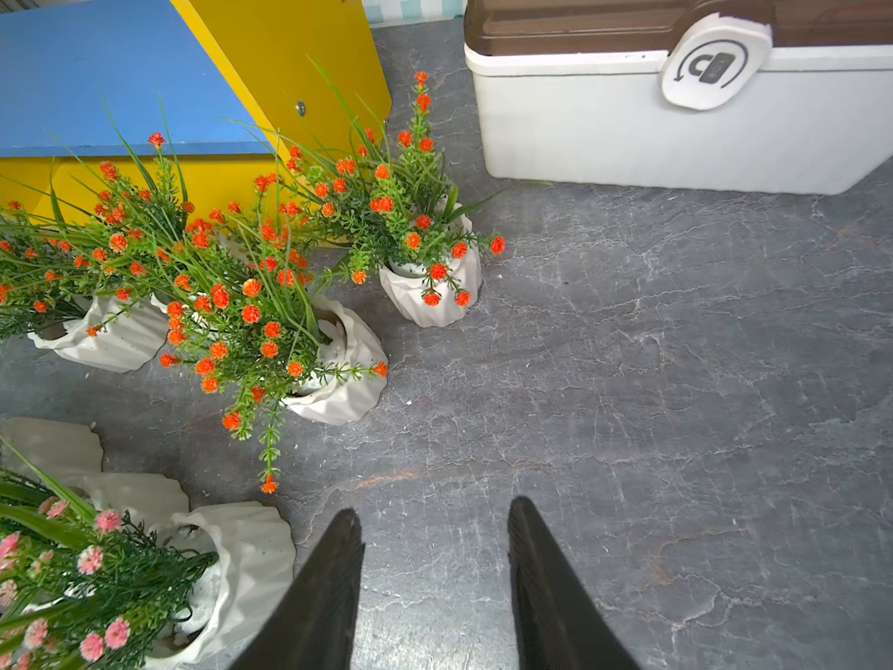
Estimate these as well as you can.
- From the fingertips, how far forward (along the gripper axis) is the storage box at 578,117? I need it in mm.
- 282 mm more.
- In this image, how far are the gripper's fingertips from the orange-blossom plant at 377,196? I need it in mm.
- 187 mm away.
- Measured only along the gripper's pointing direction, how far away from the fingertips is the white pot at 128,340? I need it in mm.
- 269 mm forward.
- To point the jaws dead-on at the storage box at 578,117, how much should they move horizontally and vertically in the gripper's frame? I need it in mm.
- The gripper should go 121 mm right and 92 mm up.
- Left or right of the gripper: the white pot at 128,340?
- Left for the white pot at 128,340.
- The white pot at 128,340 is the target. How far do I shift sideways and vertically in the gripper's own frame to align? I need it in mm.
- The sideways and vertical offset from the gripper's axis to the white pot at 128,340 is 306 mm left and 97 mm down.
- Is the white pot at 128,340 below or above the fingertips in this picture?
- The white pot at 128,340 appears above the fingertips in the picture.
